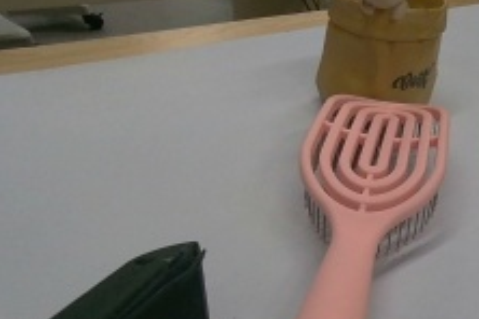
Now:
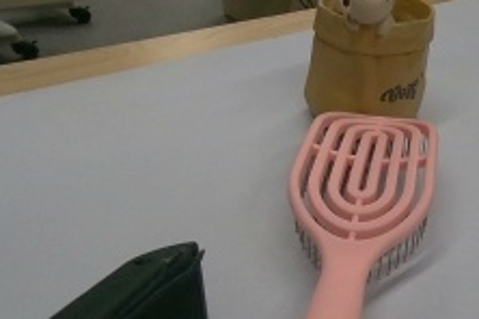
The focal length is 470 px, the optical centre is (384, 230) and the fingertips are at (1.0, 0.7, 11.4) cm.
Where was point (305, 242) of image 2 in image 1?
[314, 216]
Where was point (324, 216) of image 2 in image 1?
[335, 188]
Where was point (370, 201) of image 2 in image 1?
[381, 176]
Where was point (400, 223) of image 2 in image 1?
[411, 196]
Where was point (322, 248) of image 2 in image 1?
[332, 219]
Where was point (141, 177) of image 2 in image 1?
[149, 156]
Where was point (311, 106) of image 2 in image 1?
[322, 93]
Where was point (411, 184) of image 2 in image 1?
[422, 162]
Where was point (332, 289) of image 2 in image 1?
[341, 257]
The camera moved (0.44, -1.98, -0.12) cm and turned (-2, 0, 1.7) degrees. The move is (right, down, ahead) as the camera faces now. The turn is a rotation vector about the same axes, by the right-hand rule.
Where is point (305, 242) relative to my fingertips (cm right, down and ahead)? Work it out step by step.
In image 1: (314, 216)
Lens distortion: small
Corrected for the turn = (314, 216) rotated by (2, 0, -1.7) degrees = (313, 202)
Disparity in y = 202 − 242 = -40 px
Pixels from centre = 202 − 230 = -28 px
Depth = (focal length × move down − pixels from centre × move ahead) ÷ disparity = (470 × (-1.98) − (-28) × (-0.12)) ÷ (-40) = (-930.6 − 3.36) ÷ (-40) = -933.96 ÷ (-40) = 23.3 cm
Right of the camera = (x − centre x) × depth ÷ focal length = (305 − 384) × 23.3 ÷ 470 = -3.9 cm
Down from the camera = (y − centre y) × depth ÷ focal length = (242 − 230) × 23.3 ÷ 470 = 0.6 cm
Offset = (right, down, depth) − fingertips = (-3.9, 0.6, 23.3) − (1.0, 0.7, 11.4) = (-4.9, -0.1, 11.9) cm
Between the fingers? no
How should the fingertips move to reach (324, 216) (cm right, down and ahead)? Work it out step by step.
In image 1: (335, 188)
Lens distortion: small
Corrected for the turn = (335, 188) rotated by (2, 0, -1.7) degrees = (333, 173)
Disparity in y = 173 − 216 = -43 px
Pixels from centre = 173 − 230 = -57 px
Depth = (focal length × move down − pixels from centre × move ahead) ÷ disparity = (470 × (-1.98) − (-57) × (-0.12)) ÷ (-43) = (-930.6 − 6.84) ÷ (-43) = -937.44 ÷ (-43) = 21.8 cm
Right of the camera = (x − centre x) × depth ÷ focal length = (324 − 384) × 21.8 ÷ 470 = -2.8 cm
Down from the camera = (y − centre y) × depth ÷ focal length = (216 − 230) × 21.8 ÷ 470 = -0.6 cm
Offset = (right, down, depth) − fingertips = (-2.8, -0.6, 21.8) − (1.0, 0.7, 11.4) = (-3.8, -1.3, 10.4) cm
Between the fingers? no
